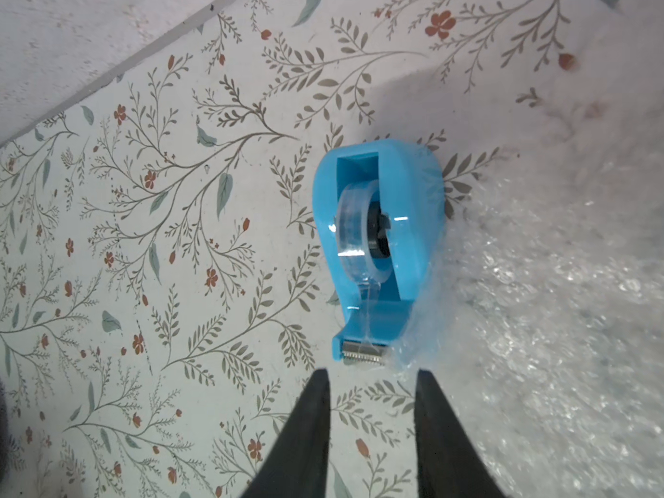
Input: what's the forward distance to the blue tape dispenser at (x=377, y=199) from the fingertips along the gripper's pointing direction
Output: 2.6 in forward.
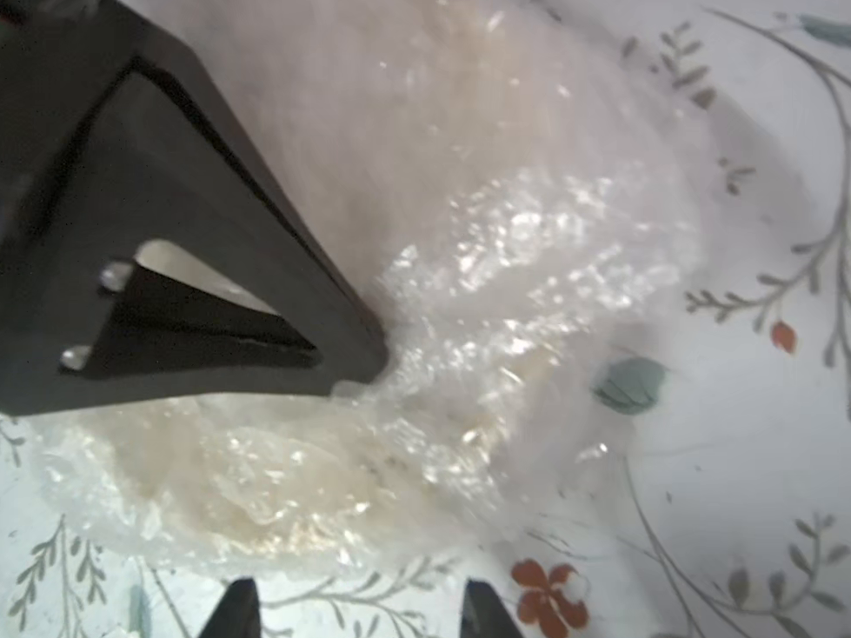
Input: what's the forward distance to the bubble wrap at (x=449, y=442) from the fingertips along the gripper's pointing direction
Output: 1.6 in forward.
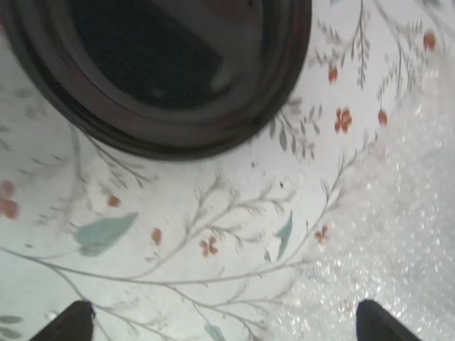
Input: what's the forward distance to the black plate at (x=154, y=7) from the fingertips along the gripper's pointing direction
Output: 3.5 in forward.
